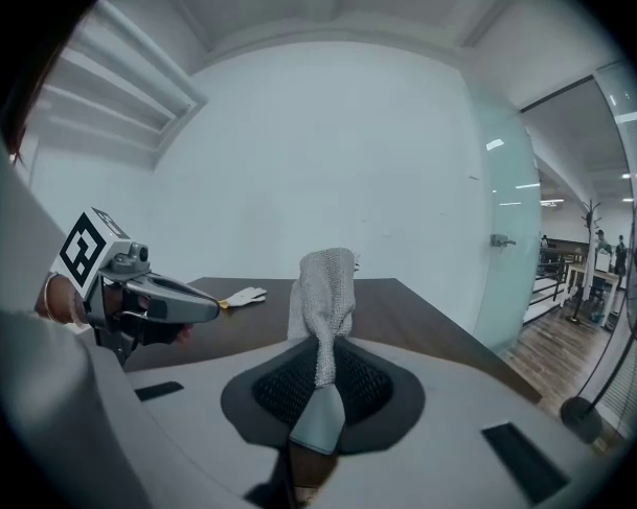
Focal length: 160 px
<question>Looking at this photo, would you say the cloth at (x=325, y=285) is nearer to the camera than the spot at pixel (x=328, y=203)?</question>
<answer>yes</answer>
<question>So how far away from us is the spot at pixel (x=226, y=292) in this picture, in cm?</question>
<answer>About 70.0 centimeters.</answer>
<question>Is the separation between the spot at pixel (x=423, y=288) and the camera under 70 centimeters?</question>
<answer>no</answer>
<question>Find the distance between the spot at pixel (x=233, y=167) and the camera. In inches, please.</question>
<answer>I'd estimate 33.6 inches.</answer>
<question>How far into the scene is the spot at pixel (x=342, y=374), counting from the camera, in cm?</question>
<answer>It's roughly 8.5 centimeters from the lens.</answer>
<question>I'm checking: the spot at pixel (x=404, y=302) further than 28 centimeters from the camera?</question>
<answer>yes</answer>
